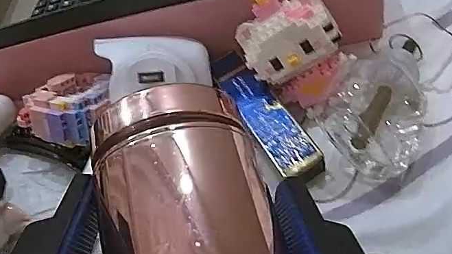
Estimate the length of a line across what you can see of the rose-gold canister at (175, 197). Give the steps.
Physical size ≈ 3.9 cm
Edges: (99, 215), (260, 179)
Size in pixels = √((260 - 99)² + (215 - 179)²) = 165 px
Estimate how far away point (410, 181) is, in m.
0.154
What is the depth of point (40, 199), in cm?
20.9
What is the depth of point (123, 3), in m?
0.201
